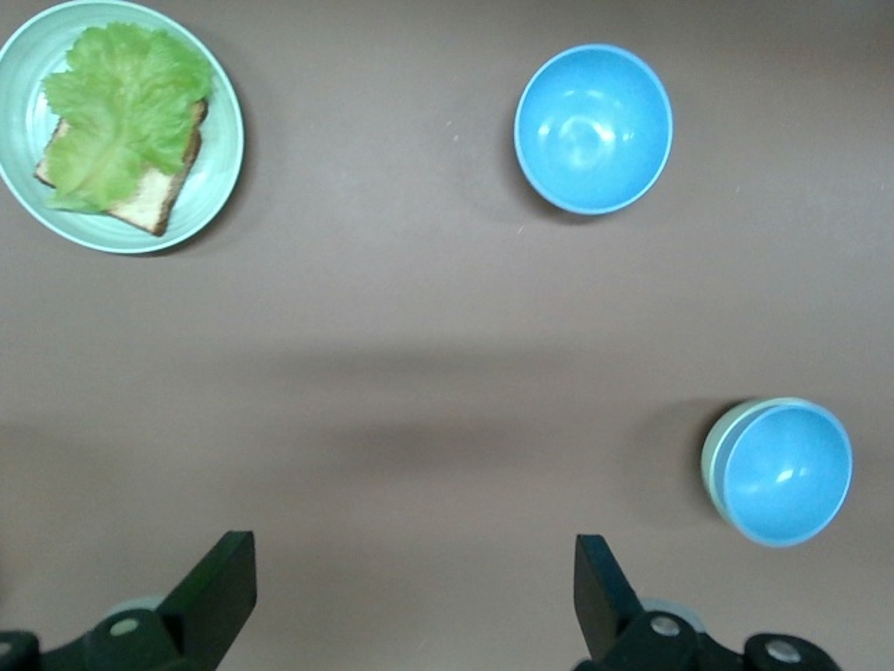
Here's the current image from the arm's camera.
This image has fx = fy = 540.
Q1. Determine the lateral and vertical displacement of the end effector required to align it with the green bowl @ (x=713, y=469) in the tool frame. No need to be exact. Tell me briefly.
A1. Move the gripper 10 inches right and 4 inches down.

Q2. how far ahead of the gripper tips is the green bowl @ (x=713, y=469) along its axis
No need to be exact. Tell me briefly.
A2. 14 inches or so.

